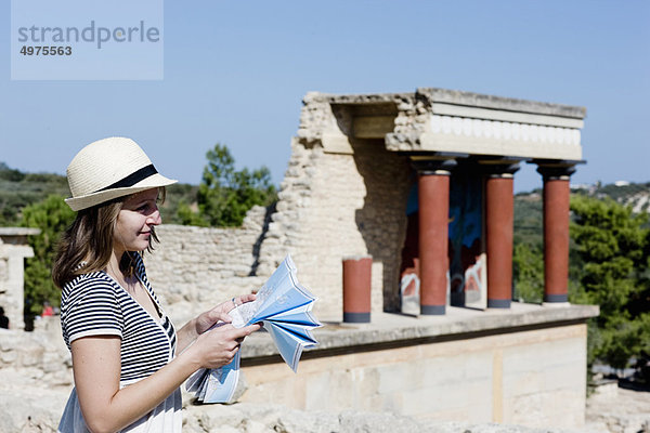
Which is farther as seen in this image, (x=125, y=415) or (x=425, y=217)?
(x=425, y=217)

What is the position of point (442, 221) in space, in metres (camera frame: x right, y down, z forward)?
(1.78, 0.07, 13.34)

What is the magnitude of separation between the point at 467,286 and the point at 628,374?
16.9 m

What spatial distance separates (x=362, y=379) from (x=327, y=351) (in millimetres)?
756

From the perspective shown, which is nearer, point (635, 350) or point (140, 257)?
point (140, 257)

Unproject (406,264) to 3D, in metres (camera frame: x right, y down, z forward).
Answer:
(1.38, 0.81, 14.88)

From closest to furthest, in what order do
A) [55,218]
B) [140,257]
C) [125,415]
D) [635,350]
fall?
[125,415]
[140,257]
[635,350]
[55,218]

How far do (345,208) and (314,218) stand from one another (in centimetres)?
69

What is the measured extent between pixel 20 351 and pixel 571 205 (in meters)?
25.8

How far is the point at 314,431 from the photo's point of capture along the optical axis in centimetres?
431

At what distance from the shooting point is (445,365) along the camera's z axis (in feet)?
40.3

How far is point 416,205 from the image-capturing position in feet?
49.2

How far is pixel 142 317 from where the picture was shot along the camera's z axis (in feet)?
8.11

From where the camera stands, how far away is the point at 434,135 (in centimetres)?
1312

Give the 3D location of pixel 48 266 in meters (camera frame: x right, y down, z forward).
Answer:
(-9.60, 1.75, 30.62)

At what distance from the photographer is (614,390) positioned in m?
23.2

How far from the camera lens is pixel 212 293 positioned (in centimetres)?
1280

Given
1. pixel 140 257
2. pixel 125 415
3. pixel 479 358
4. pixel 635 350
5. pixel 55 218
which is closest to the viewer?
pixel 125 415

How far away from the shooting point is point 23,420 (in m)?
4.40

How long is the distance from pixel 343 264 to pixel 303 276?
67.0 inches

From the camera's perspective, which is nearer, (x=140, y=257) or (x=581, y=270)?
(x=140, y=257)

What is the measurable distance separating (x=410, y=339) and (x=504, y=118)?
4.58 metres

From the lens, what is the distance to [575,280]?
32719 mm
